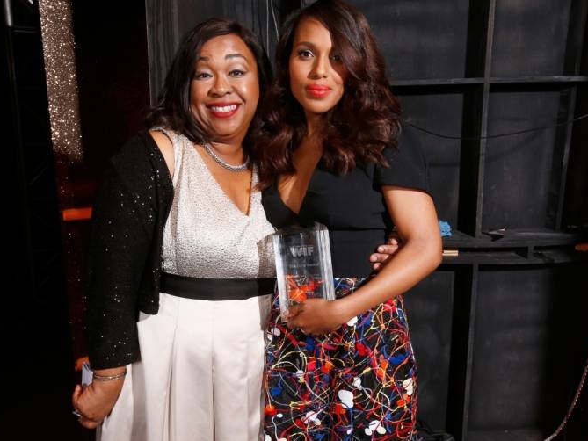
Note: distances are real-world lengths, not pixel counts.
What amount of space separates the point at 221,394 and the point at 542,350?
1656 mm

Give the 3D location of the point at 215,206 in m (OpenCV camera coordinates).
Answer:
(-0.22, -0.04, 1.36)

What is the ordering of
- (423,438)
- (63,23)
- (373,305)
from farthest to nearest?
(423,438), (63,23), (373,305)

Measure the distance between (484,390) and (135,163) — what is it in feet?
6.47

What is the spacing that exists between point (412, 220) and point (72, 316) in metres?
1.55

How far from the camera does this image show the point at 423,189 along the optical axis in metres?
1.23

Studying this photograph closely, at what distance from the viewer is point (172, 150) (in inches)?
53.9

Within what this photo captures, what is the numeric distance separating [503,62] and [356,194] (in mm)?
1246

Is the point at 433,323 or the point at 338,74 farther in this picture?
the point at 433,323

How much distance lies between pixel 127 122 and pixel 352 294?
4.32 ft

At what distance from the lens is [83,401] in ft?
4.40

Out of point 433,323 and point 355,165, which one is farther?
point 433,323

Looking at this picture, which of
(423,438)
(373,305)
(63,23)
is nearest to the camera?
(373,305)

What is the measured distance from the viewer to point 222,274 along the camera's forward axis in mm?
1365

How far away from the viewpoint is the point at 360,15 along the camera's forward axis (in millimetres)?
1272

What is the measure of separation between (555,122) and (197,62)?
1.59 meters

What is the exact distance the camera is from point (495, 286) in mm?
2288

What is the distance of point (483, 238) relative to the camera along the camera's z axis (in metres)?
2.10

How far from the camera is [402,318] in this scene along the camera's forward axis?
136 centimetres

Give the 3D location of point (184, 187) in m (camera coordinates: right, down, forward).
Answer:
(-0.31, -0.09, 1.34)

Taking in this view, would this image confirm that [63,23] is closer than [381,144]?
No

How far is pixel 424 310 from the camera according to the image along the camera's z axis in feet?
7.65

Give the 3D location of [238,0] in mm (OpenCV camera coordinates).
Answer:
(-251, -996, 2167)
